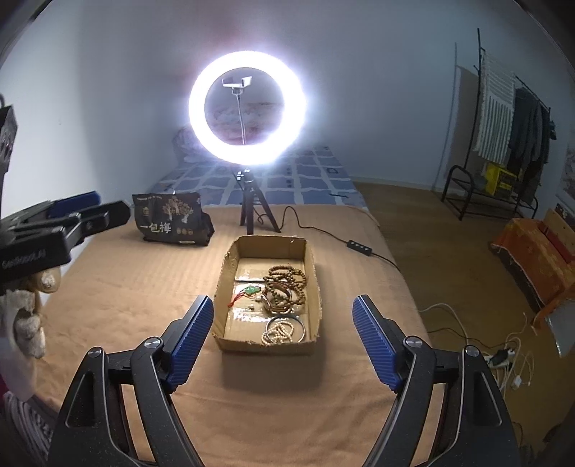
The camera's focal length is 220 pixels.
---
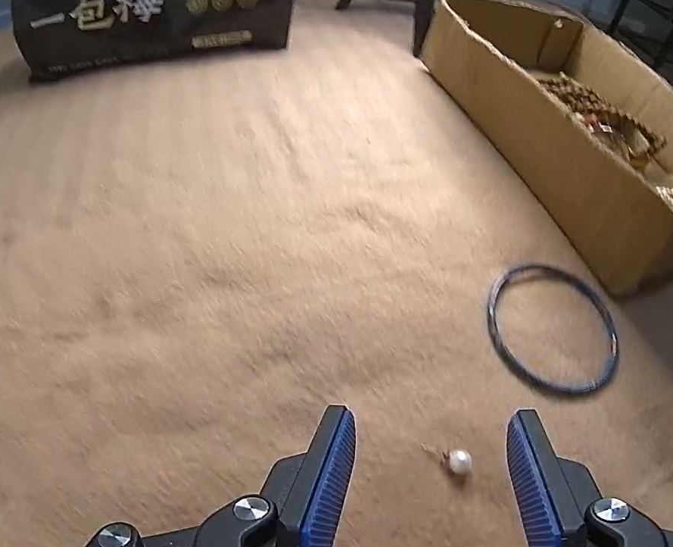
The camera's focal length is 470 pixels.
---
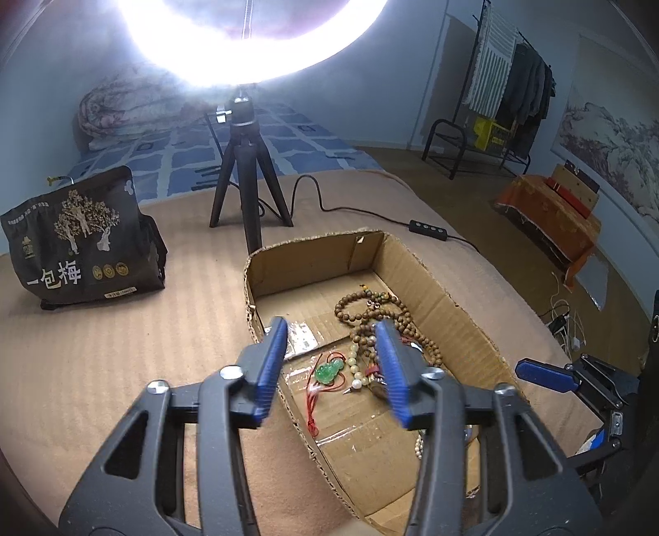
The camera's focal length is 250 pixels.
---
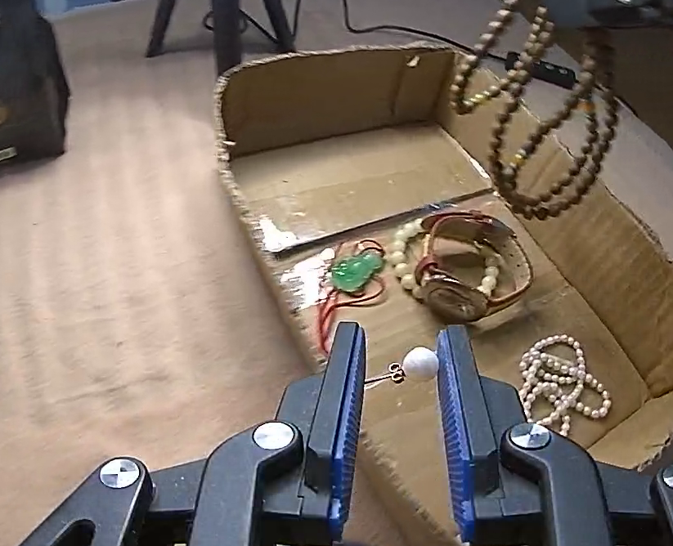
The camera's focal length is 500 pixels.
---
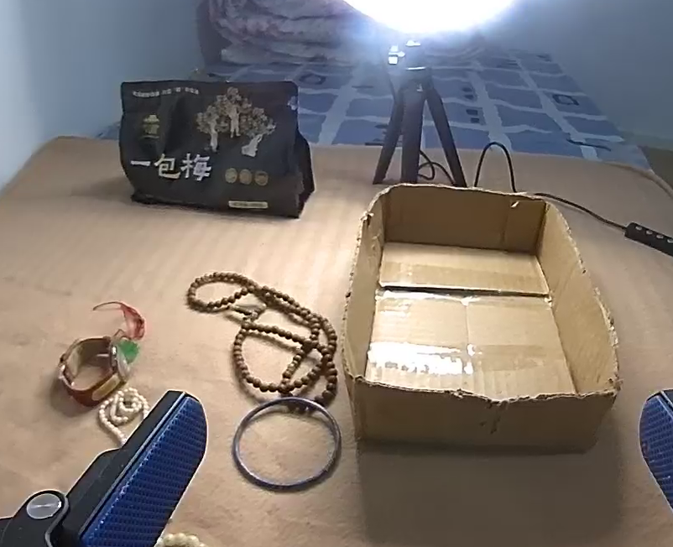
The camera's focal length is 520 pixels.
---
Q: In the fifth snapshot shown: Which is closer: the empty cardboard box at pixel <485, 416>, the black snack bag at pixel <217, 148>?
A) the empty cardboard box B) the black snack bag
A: A
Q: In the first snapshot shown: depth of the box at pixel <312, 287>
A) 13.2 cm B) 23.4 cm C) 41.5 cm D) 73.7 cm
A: C
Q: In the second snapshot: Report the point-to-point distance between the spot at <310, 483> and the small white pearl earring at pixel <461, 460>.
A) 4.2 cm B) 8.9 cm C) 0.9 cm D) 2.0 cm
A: B
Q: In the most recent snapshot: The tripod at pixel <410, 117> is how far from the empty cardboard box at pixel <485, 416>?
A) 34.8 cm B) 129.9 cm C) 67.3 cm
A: A
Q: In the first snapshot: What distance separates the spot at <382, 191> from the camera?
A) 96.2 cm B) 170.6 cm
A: B
